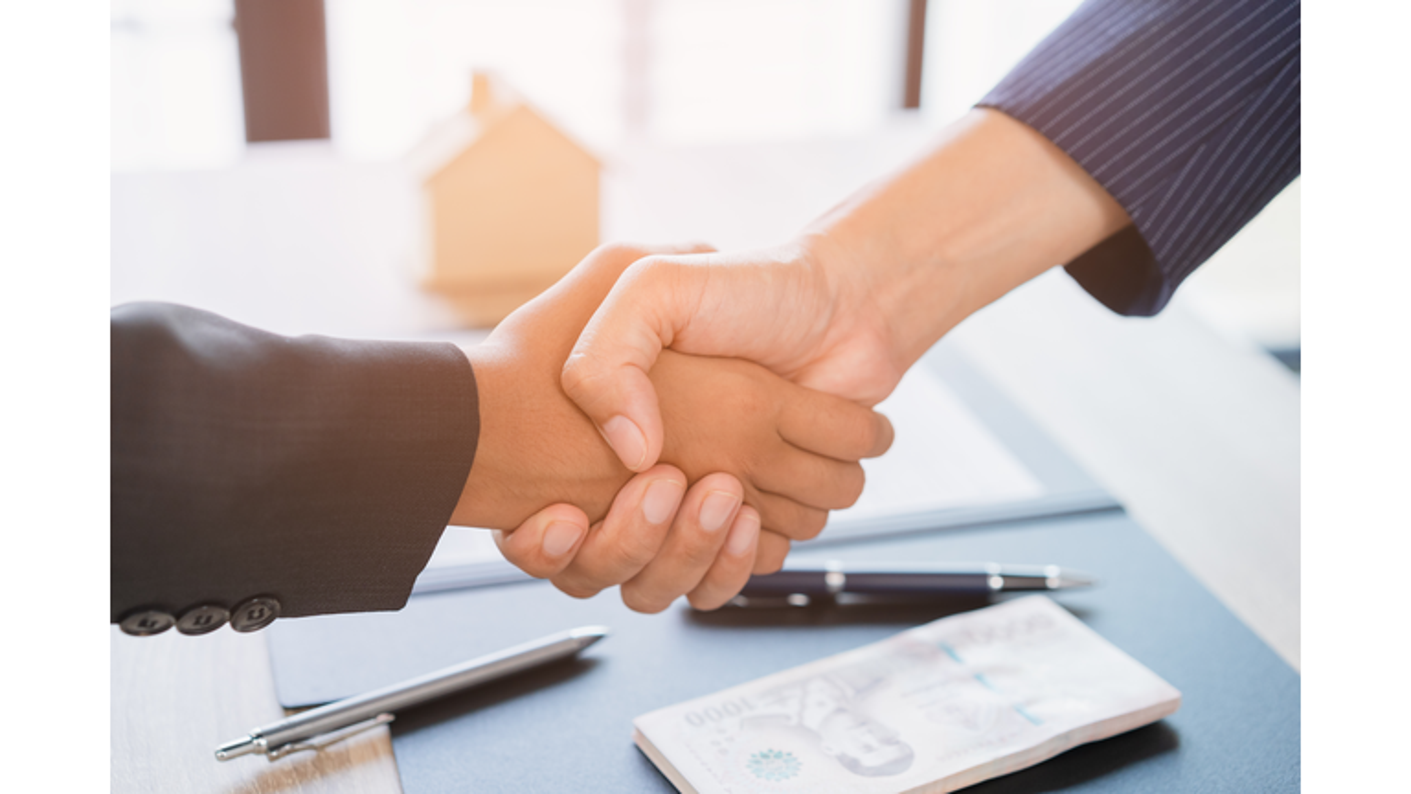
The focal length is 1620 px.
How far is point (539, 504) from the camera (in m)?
0.559
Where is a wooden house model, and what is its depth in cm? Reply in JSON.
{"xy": [502, 203], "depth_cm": 81.8}
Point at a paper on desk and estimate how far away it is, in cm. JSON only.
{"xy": [937, 456], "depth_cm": 67.7}
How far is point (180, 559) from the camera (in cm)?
47.4
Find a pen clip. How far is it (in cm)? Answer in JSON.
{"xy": [327, 737], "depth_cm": 48.8}
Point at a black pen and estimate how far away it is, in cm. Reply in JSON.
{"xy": [910, 579], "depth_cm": 56.3}
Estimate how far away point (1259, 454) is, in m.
0.687
